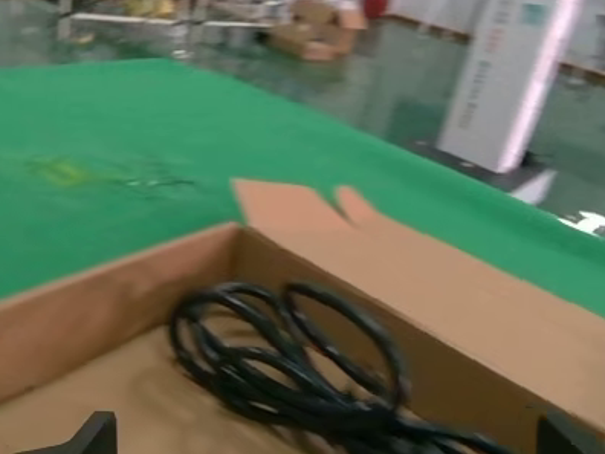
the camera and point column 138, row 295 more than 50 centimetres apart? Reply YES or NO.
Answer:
NO.
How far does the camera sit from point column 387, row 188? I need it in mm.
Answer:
652 millimetres.
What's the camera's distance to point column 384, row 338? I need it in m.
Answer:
0.281 metres.
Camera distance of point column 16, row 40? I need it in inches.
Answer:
144.4 inches.
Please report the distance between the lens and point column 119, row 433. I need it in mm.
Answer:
286 millimetres.
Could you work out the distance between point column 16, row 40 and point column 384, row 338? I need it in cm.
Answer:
406.2 centimetres.
